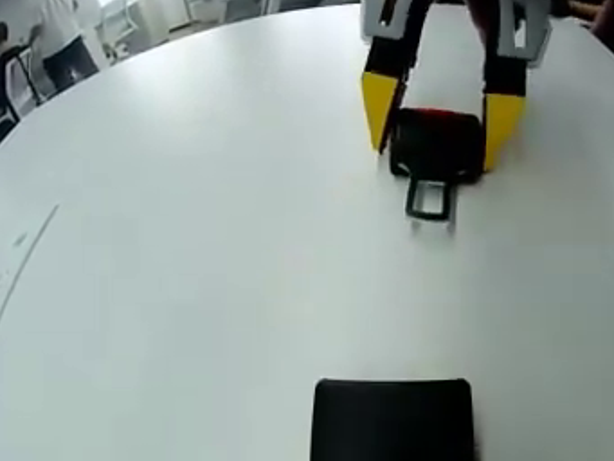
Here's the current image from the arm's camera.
The spot at (130, 180) is how far from the spot at (424, 242) in inches? -> 9.1 inches
Quick one: depth of the spot at (130, 180) in inches? -> 11.3 inches
Can you tell me which is farther away, the spot at (297, 222) or the spot at (234, 146)? -> the spot at (234, 146)
I'm trying to figure out if the spot at (350, 92) or the spot at (263, 186) is closer to the camera. Which? -> the spot at (263, 186)
How far is the spot at (424, 242) from where the picture was taken in inches? -> 7.1 inches
Estimate depth: the spot at (157, 301). [inches] -> 7.7 inches
What distance separates the spot at (157, 301) from the spot at (263, 186) in inches? -> 3.6 inches
